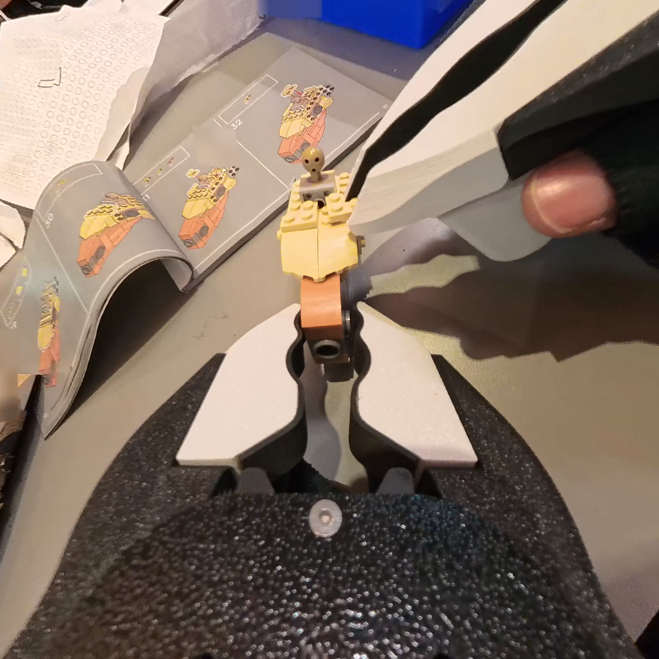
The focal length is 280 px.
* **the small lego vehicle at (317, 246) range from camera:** 11.4 centimeters
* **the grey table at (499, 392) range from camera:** 12.9 centimeters
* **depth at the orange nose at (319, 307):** 10.9 centimeters
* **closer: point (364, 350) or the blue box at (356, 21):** point (364, 350)
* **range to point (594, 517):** 10.9 centimeters
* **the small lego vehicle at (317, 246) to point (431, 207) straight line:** 4.6 centimeters
